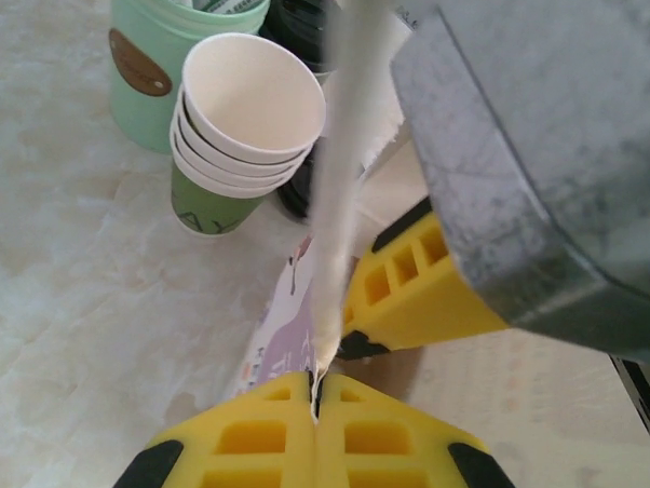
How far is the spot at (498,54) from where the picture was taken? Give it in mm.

Approximately 42mm.

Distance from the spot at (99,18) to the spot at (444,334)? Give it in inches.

About 17.7in, straight-line.

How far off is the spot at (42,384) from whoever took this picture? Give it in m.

About 0.277m.

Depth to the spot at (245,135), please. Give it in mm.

Depth: 325mm.

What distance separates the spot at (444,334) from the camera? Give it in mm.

It's roughly 135mm from the lens.

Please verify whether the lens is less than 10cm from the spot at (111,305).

No

